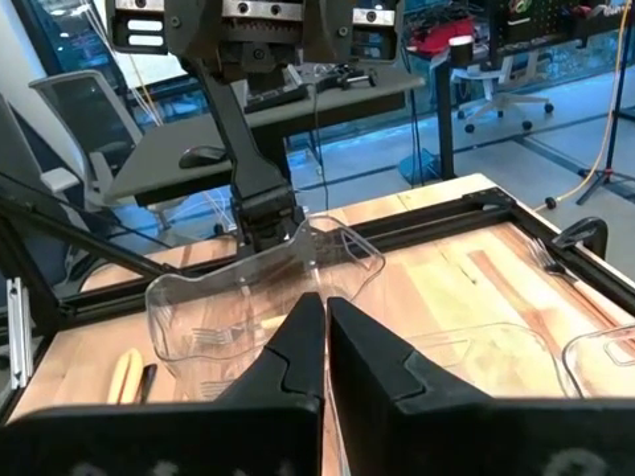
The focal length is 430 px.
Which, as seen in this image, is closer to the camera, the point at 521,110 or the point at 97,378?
the point at 97,378

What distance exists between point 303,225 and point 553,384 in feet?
1.129

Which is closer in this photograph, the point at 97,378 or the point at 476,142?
the point at 97,378

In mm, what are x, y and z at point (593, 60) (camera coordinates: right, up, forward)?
(2225, 1441, 3573)

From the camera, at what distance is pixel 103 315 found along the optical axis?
650 mm

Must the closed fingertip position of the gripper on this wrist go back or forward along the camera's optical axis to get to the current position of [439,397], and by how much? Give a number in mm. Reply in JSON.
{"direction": "back", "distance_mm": 49}

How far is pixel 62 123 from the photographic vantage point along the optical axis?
6.664 feet

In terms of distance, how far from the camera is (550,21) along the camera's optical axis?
203.8 centimetres

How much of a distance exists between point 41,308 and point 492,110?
11.751 feet

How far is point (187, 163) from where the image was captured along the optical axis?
3.340 feet

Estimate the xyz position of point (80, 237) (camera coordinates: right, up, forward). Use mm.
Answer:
(-333, 1, 580)

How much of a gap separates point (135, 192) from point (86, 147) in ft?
4.605

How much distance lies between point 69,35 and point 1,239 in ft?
10.611

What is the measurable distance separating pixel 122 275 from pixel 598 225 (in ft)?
2.412

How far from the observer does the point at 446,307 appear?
21.27 inches

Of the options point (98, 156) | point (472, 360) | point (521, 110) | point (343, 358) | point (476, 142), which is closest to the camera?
point (343, 358)

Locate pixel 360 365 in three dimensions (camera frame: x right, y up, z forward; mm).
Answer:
(7, -22, 73)

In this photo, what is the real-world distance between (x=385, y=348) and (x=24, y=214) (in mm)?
628

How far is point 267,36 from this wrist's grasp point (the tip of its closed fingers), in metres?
0.229

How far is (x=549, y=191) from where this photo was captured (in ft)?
7.991

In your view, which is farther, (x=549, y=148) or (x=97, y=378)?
(x=549, y=148)

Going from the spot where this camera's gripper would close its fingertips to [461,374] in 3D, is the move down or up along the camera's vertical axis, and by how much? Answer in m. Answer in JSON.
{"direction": "down", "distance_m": 0.122}

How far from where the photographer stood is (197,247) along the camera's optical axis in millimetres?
804

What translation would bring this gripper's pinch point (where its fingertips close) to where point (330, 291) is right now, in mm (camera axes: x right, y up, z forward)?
(13, -57, 500)

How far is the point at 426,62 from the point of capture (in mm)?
2744

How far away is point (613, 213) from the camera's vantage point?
2162mm

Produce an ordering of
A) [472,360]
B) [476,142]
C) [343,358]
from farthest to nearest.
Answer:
1. [476,142]
2. [472,360]
3. [343,358]
